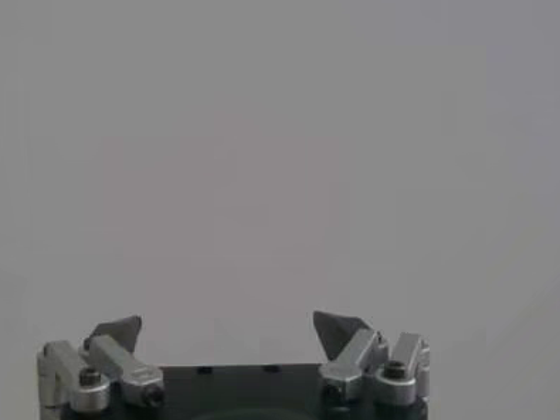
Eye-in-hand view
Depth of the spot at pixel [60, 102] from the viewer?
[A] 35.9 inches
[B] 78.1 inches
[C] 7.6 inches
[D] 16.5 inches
D
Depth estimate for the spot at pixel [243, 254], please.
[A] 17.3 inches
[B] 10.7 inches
A
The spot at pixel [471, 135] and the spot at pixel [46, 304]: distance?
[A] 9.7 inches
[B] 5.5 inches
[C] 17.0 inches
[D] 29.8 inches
C
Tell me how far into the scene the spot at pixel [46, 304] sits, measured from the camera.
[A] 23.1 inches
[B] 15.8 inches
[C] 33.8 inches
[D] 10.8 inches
B
